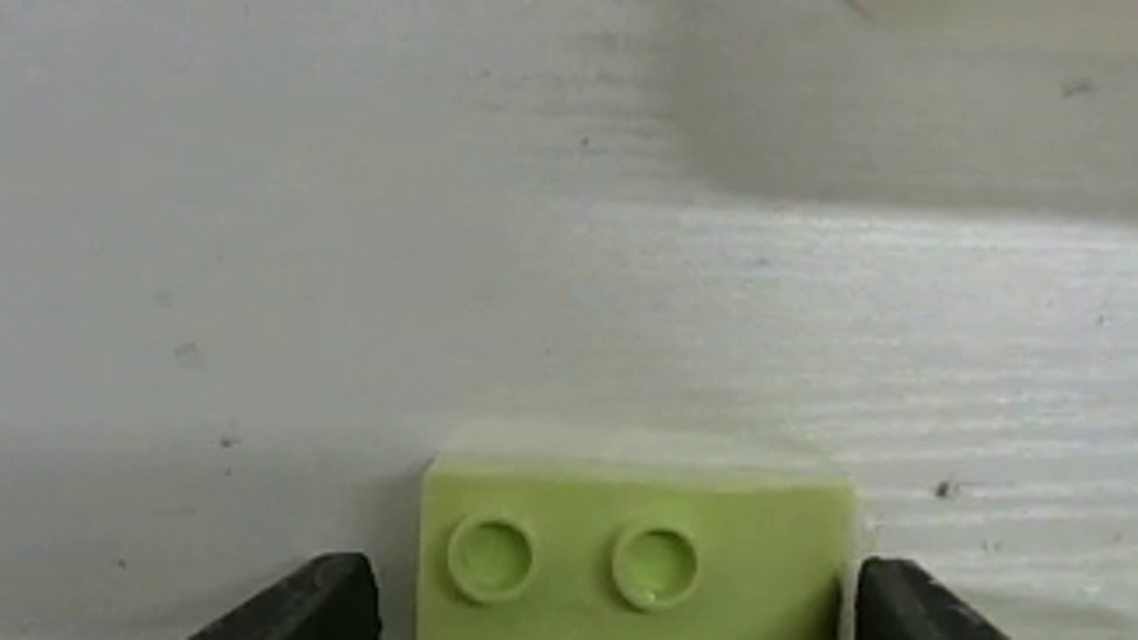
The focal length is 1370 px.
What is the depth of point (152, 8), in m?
0.147
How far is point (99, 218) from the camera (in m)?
0.148
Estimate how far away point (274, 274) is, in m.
0.150
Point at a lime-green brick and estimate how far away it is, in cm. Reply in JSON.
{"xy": [621, 627], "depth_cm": 14.5}
